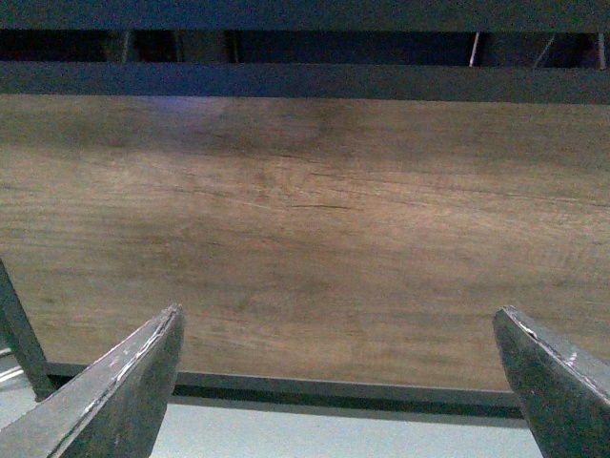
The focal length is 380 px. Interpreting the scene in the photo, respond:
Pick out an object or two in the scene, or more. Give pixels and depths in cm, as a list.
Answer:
- wood panel (306, 229): 44.2 cm

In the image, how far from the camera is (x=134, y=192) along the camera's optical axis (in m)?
0.434

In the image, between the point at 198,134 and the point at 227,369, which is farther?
the point at 227,369

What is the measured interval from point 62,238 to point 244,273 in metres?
0.232

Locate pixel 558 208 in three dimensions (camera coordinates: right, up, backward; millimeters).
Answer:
(272, 27, -404)

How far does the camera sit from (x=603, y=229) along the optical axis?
41.1 cm

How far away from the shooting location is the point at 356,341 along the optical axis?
53.2cm

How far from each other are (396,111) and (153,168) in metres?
0.265

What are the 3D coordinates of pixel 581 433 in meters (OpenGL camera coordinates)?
(0.054, -0.039, -0.073)

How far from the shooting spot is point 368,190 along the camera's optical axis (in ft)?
1.347

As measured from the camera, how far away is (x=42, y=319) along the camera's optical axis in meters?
0.551

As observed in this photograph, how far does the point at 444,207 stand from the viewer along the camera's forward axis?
413 millimetres

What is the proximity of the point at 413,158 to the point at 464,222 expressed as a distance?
0.098 meters

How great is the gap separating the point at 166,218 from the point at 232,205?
0.083 meters

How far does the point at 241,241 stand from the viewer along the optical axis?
45.7cm

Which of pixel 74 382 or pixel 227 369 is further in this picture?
pixel 227 369

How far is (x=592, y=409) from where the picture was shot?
0.230ft

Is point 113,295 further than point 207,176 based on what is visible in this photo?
Yes
